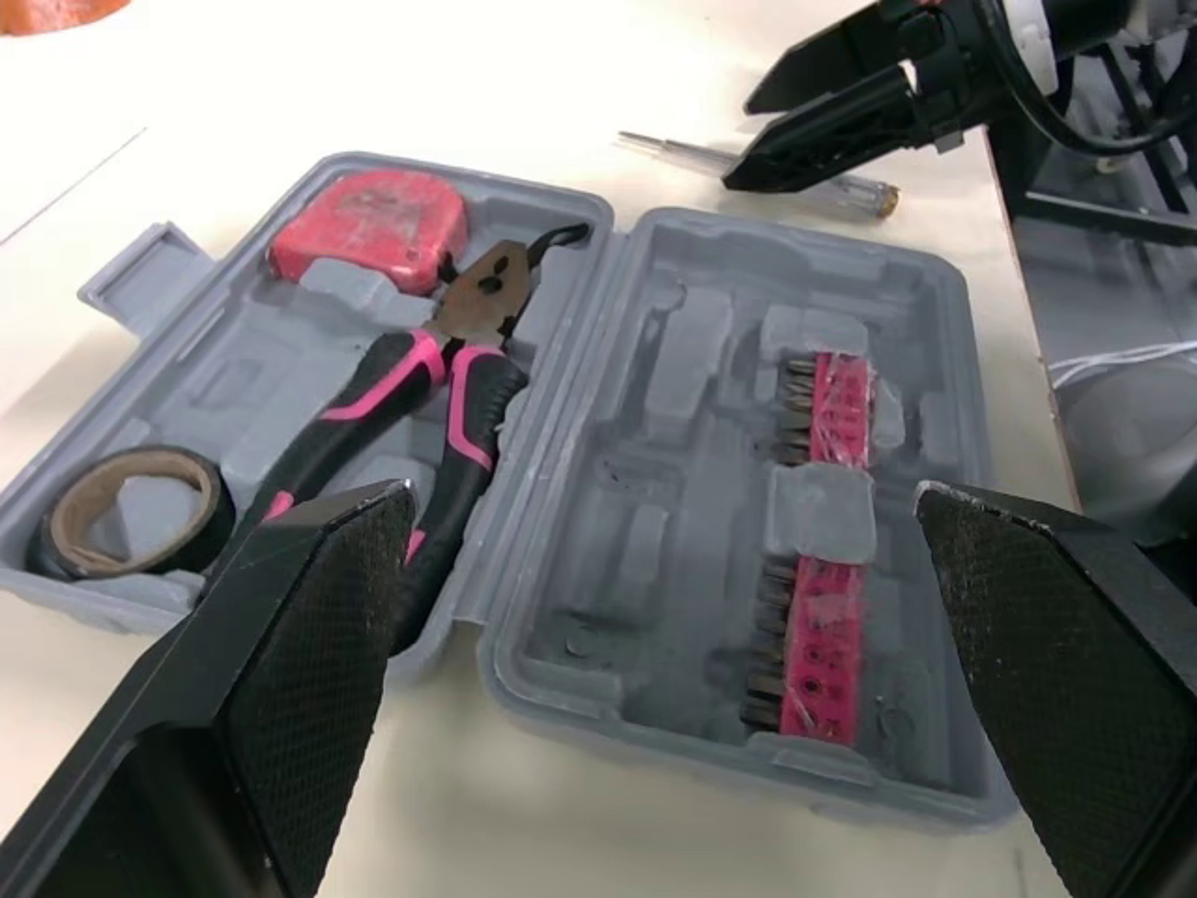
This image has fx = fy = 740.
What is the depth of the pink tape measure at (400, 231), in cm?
26.4
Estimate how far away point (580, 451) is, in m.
0.21
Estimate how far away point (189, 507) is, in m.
0.19
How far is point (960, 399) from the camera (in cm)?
22.7
